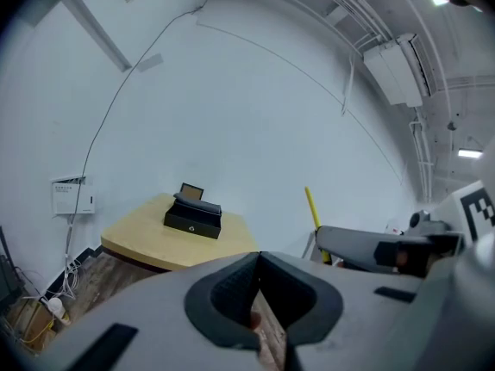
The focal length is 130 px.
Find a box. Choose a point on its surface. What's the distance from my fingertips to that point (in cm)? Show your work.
Where the fingertips would meet: at (265, 245), depth ≈ 11.0 cm
Box: at (191, 215), depth ≈ 59.8 cm
Forward = object depth - fingertip depth = 59.8 - 11.0 = 48.8 cm
Right of the fingertips ≈ -32.7 cm
Down from the fingertips ≈ 9.3 cm
Straight-line distance = √(forward² + right² + down²) = √(48.8² + (-32.7)² + 9.3²) = 59.5 cm
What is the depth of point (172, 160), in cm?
77.1
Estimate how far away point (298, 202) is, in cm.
114.2
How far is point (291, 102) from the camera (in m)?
0.974
